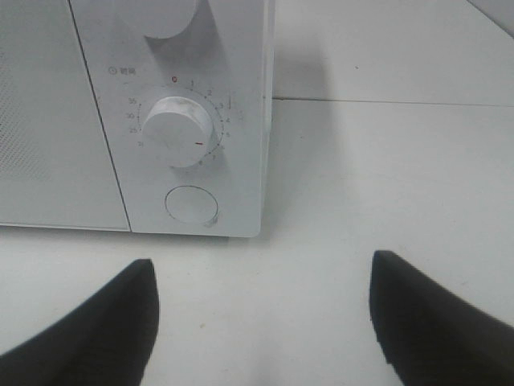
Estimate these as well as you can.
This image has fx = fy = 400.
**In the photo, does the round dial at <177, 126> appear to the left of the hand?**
yep

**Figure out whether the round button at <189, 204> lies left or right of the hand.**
left

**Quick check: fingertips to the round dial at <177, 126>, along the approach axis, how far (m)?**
0.105 m

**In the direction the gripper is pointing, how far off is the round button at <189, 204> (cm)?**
13.8 cm

